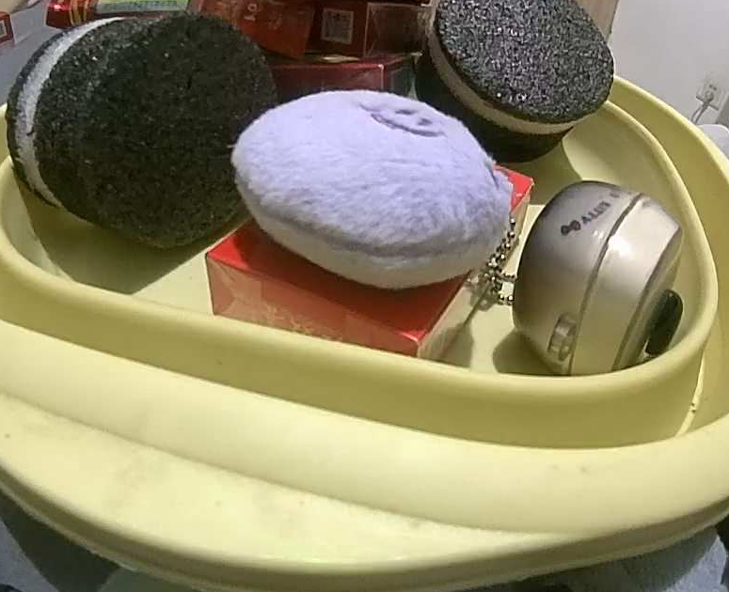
The range from the camera to the surface at x=374, y=203 is 4.0 in.
Of the surface at x=498, y=552 and the surface at x=135, y=52, the one sitting further away is the surface at x=135, y=52.
Looking at the surface at x=573, y=536 and the surface at x=267, y=207, what sits nearer the lens is the surface at x=573, y=536.
The surface at x=498, y=552 lies at a distance from the surface at x=267, y=207 of about 2.8 in.
